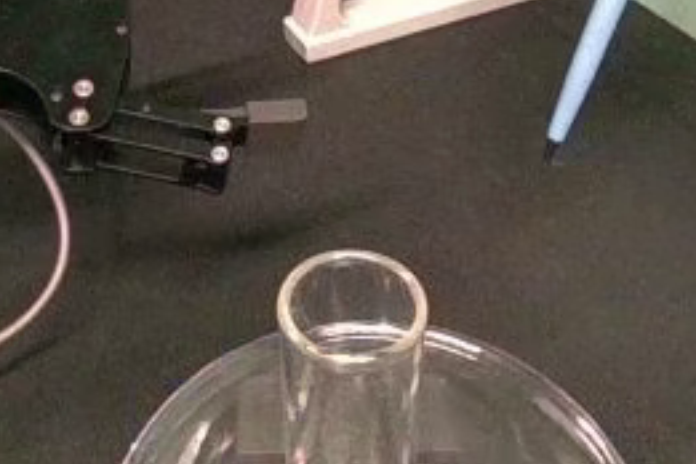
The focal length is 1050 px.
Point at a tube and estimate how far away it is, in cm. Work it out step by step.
Pixel: (350, 308)
Edges: (289, 436), (412, 436)
Apparent size = 412 - 289 = 123 px
True size ≈ 1.6 cm
Distance = focal length · true size / apparent size = 1050 · 1.6 / 123 = 13.7 cm
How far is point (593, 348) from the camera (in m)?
0.362
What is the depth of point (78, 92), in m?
0.307
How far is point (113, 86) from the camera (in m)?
0.311
